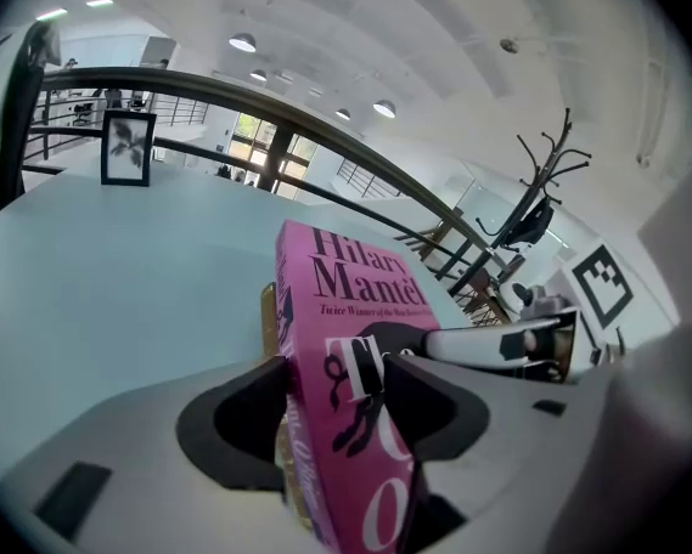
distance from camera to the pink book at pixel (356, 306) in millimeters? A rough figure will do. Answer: 141 millimeters
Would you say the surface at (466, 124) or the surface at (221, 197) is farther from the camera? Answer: the surface at (466, 124)
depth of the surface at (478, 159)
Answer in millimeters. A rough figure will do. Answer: 2532 millimeters
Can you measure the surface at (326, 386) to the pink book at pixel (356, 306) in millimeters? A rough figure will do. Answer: 63 millimeters
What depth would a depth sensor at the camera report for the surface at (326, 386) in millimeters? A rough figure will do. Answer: 96 millimeters
